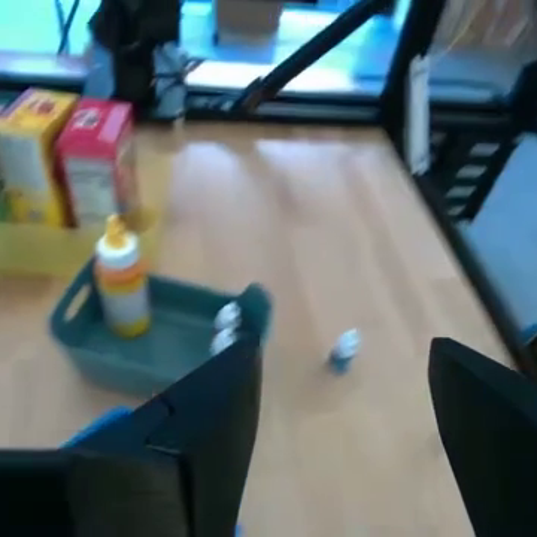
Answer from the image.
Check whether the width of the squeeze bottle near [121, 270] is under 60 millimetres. yes
